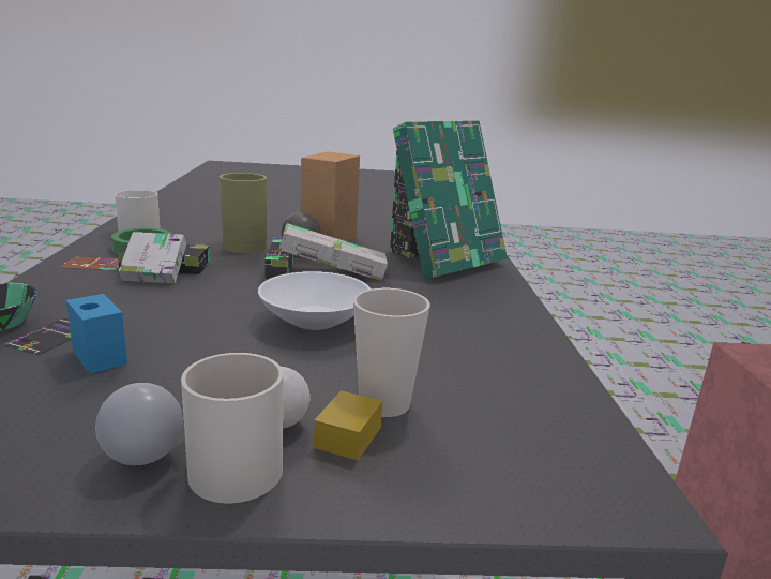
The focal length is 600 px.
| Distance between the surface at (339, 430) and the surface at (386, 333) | 3.7 in |
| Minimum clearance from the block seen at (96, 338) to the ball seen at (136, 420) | 5.5 in |
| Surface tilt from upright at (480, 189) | 24° |
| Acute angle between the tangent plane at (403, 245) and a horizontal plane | 90° |
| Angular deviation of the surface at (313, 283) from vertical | 39° |
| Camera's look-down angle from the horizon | 20° |
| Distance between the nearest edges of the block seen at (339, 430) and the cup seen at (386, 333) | 0.6 in |
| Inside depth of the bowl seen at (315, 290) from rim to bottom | 1.4 in |
